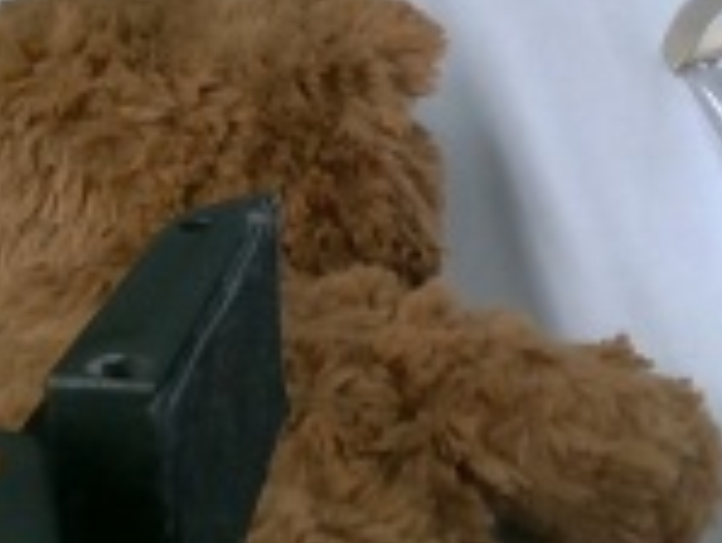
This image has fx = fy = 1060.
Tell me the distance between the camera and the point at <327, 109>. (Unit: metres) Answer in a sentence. Relative to the camera, the point at <327, 109> sits at a depth of 0.238 m.
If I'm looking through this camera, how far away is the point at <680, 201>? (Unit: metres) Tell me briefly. The point at <680, 201> is at a depth of 0.319 m.
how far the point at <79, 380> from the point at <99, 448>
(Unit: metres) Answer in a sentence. A straight line from the point at <79, 380> to the point at <99, 448> would be 0.005 m long.
